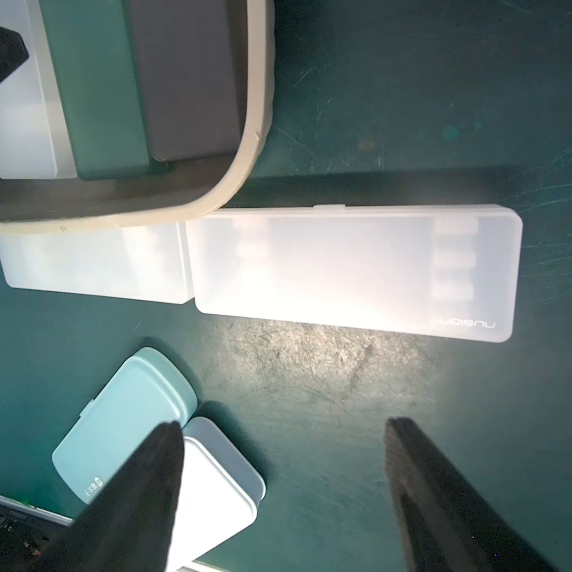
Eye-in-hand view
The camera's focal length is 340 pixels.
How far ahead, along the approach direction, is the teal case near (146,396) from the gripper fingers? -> 151 millimeters
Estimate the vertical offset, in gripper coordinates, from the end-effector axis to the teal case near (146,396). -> 143 millimeters down
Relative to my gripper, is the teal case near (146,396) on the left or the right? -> Left
